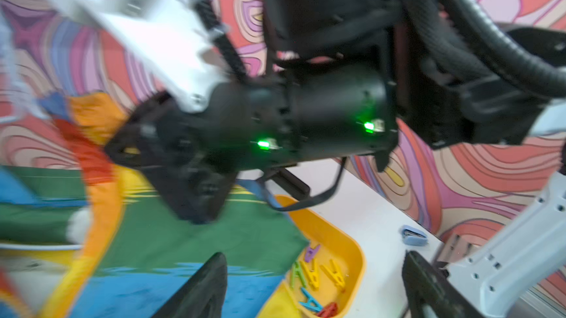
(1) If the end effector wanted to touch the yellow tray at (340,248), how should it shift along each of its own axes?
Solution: Right: 2.2in, down: 12.3in and forward: 10.1in
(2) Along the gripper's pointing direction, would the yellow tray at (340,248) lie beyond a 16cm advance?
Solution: Yes
